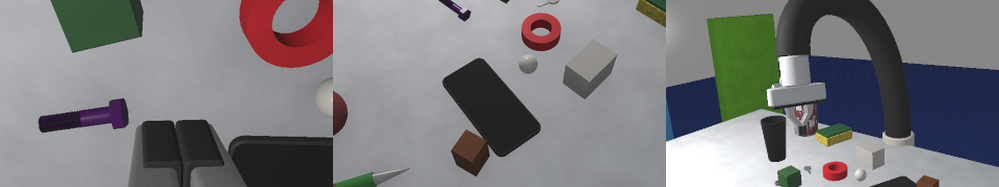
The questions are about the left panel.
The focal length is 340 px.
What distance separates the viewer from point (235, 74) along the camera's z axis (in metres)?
0.227

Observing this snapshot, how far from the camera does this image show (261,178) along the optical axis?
0.271 m

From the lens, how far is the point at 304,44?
197mm

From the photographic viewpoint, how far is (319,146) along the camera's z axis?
0.254 metres

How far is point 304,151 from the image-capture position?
256mm

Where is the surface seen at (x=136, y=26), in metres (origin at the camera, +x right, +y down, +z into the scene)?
(-0.015, -0.033, 0.165)

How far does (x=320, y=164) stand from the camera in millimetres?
264

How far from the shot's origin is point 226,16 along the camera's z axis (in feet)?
0.668

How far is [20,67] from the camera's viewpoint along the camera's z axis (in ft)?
0.712

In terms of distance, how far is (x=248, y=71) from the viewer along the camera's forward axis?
0.741ft

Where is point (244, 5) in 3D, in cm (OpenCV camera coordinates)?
(4.3, -4.9, 19.2)

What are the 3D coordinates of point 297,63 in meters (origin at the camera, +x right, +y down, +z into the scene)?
(0.075, -0.018, 0.202)
